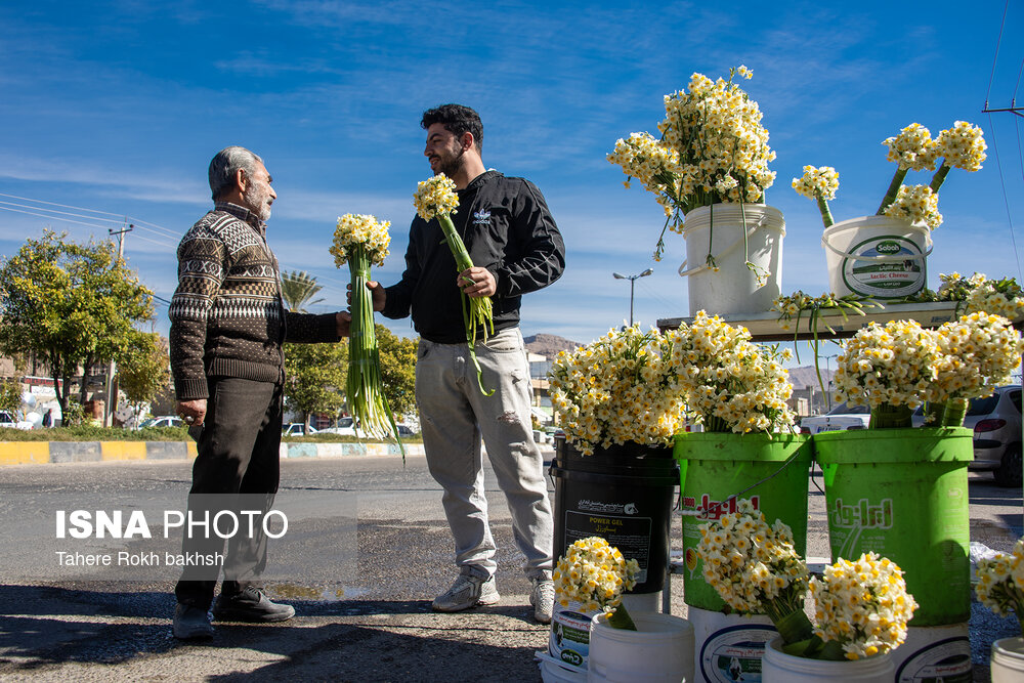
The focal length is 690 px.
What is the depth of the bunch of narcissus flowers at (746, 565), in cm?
176.3
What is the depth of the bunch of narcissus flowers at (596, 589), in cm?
189.6
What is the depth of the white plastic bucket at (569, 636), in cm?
217.8
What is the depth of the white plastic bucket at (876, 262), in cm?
246.7
